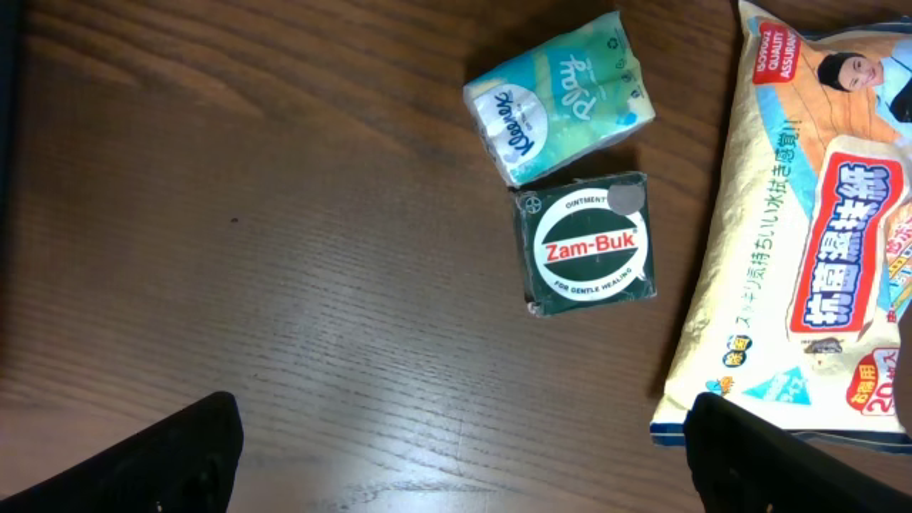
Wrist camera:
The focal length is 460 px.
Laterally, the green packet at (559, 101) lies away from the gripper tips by 44 mm to the right.
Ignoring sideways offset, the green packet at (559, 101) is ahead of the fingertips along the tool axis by 142 mm.
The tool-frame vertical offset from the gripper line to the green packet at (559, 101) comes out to 44 mm up.
